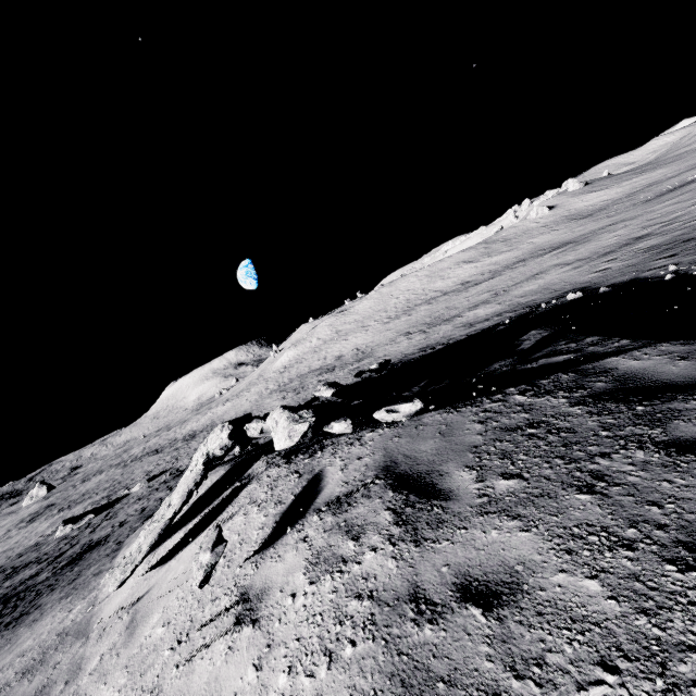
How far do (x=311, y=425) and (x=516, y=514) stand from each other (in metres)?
3.15

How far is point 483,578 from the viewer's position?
7.56 feet

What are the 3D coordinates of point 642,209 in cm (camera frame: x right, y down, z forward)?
(3619, -1706, 4281)

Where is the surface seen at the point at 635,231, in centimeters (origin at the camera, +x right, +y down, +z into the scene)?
(2772, -1126, 3353)

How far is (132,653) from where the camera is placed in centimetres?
385

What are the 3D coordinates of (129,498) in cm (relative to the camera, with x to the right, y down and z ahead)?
(-2038, 1408, 3253)

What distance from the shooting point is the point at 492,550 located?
246 cm

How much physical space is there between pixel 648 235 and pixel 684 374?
35601mm

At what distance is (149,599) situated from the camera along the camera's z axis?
15.7 ft

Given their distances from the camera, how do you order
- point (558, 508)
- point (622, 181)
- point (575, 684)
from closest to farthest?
point (575, 684)
point (558, 508)
point (622, 181)

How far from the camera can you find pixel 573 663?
1701mm

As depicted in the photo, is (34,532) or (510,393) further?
(34,532)

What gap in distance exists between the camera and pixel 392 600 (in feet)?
7.98

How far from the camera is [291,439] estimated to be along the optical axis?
205 inches

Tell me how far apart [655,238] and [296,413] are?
34848 mm

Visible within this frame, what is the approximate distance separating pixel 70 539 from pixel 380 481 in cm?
2959

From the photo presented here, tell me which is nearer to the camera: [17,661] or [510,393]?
[510,393]

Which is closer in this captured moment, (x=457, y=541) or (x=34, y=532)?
(x=457, y=541)

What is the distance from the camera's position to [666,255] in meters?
21.4

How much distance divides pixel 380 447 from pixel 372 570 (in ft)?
6.21

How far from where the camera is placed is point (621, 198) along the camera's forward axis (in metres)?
60.5

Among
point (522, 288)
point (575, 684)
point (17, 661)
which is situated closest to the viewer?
point (575, 684)

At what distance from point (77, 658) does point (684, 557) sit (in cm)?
664
